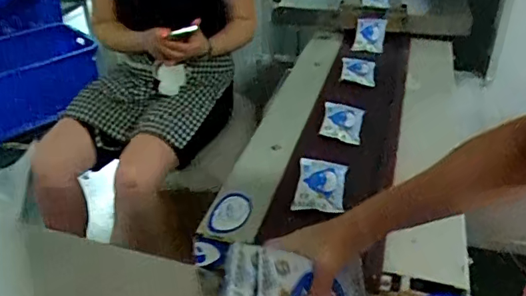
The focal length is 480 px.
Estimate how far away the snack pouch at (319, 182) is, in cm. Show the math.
Opposite edges: (290, 206), (344, 211)
Real size ≈ 9.7 cm
Apparent size = √((344 − 290)² + (211 − 206)²) = 54 px
Distance = focal length × real size ÷ apparent size = 480 × 9.7 ÷ 54 = 86.2 cm
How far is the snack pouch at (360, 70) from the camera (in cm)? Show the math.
Opposite edges: (341, 70), (374, 75)
Real size ≈ 8.6 cm
Apparent size = √((374 − 341)² + (75 − 70)²) = 33 px
Distance = focal length × real size ÷ apparent size = 480 × 8.6 ÷ 33 = 125.1 cm
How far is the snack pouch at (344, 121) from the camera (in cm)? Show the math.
Opposite edges: (318, 132), (360, 141)
Real size ≈ 9.3 cm
Apparent size = √((360 − 318)² + (141 − 132)²) = 43 px
Distance = focal length × real size ÷ apparent size = 480 × 9.3 ÷ 43 = 103.8 cm
